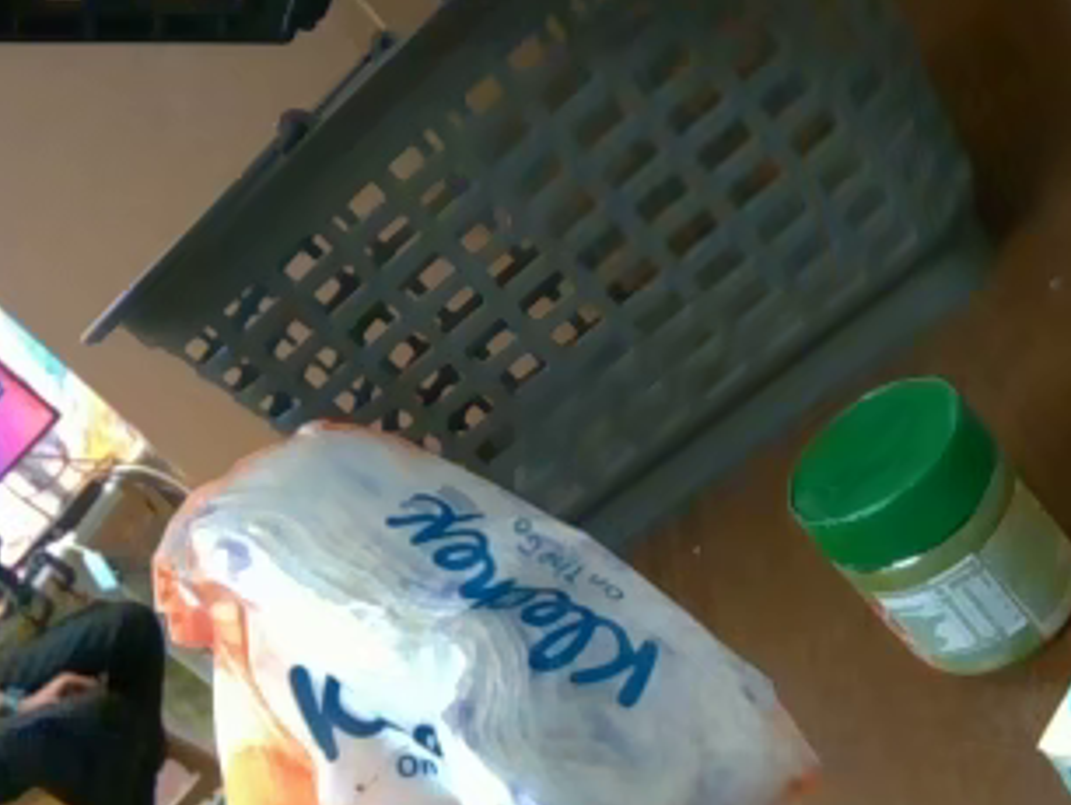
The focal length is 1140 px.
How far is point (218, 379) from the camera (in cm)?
57.2
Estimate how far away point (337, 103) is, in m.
0.493
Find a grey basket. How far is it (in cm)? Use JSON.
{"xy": [603, 222], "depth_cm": 54.2}
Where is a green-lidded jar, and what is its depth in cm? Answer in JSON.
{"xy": [922, 519], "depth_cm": 35.0}
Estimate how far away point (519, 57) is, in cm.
49.6
